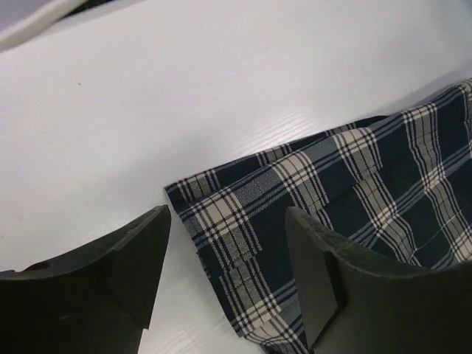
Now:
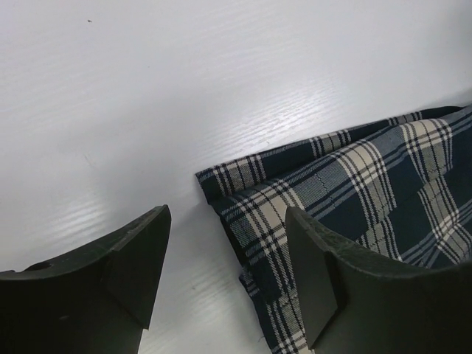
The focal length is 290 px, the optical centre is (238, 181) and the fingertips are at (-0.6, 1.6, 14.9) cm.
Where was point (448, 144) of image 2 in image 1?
[373, 147]
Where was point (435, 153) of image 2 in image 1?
[364, 156]
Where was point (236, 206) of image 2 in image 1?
[189, 208]
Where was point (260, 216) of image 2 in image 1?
[206, 214]
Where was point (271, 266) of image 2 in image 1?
[214, 251]
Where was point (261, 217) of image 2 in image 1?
[207, 215]
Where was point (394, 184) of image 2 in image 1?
[325, 183]
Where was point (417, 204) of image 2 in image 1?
[353, 199]
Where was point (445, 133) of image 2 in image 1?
[370, 138]
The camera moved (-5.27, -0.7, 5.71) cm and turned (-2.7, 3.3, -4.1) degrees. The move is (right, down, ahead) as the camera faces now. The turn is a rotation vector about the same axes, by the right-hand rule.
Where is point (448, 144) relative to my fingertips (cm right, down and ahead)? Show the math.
Same point in image 1: (373, 147)
Lens distortion: small
With the camera's turn undone = (373, 147) rotated by (2.7, -3.3, 4.1) degrees = (356, 143)
Parallax in x = 356 - 448 = -92 px
Pixels from centre = 356 - 238 = 118 px
Depth = (focal length × move right - pixels from centre × move ahead) / parallax = (290 × (-5.27) - 118 × 5.71) / (-92) = (-1528.3 - 673.78) / (-92) = -2202.08 / (-92) = 23.9 cm
Right of the camera ≈ 17.6 cm
Down from the camera ≈ -3.1 cm
From the fingertips = (right, down, depth) - fingertips = (17.6, -3.1, 23.9) - (-0.6, 1.6, 14.9) = (18.2, -4.7, 9.0) cm
Would closing now pinch that exact spot? no
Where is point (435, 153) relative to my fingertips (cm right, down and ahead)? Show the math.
Same point in image 1: (364, 156)
Lens distortion: small
With the camera's turn undone = (364, 156) rotated by (2.7, -3.3, 4.1) degrees = (347, 151)
Parallax in x = 347 - 435 = -88 px
Pixels from centre = 347 - 238 = 109 px
Depth = (focal length × move right - pixels from centre × move ahead) / parallax = (290 × (-5.27) - 109 × 5.71) / (-88) = (-1528.3 - 622.39) / (-88) = -2150.69 / (-88) = 24.4 cm
Right of the camera ≈ 16.9 cm
Down from the camera ≈ -2.3 cm
From the fingertips = (right, down, depth) - fingertips = (16.9, -2.3, 24.4) - (-0.6, 1.6, 14.9) = (17.5, -3.9, 9.5) cm
Would closing now pinch that exact spot? no
